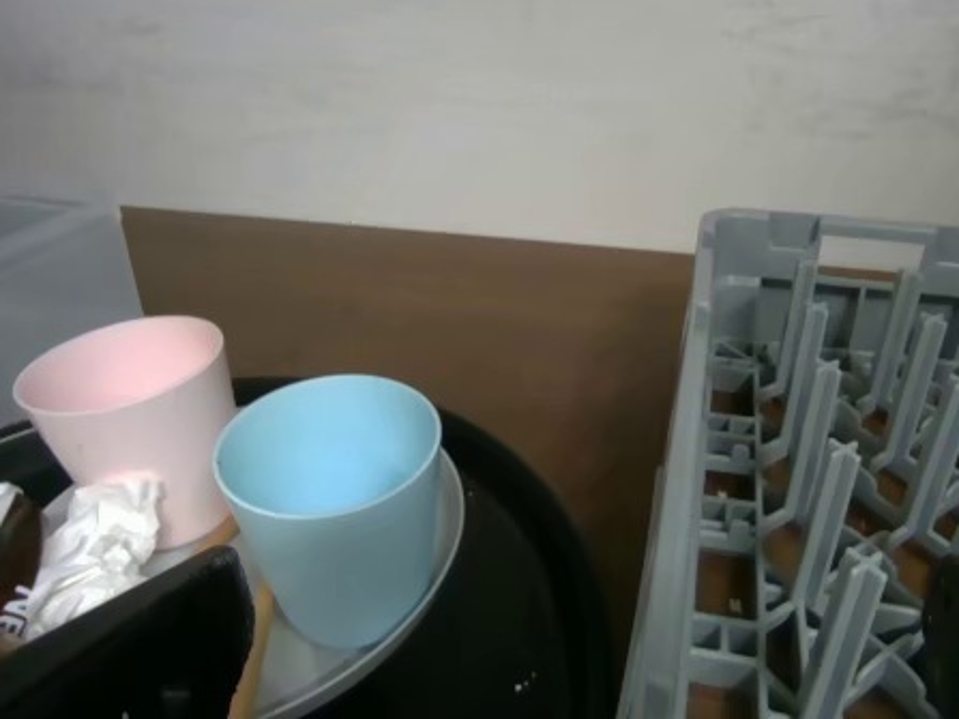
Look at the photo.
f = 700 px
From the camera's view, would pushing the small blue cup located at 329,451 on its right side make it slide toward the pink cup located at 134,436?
Yes.
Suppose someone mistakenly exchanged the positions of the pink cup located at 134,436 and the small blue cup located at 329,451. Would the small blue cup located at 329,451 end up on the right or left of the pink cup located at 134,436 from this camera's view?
Left.
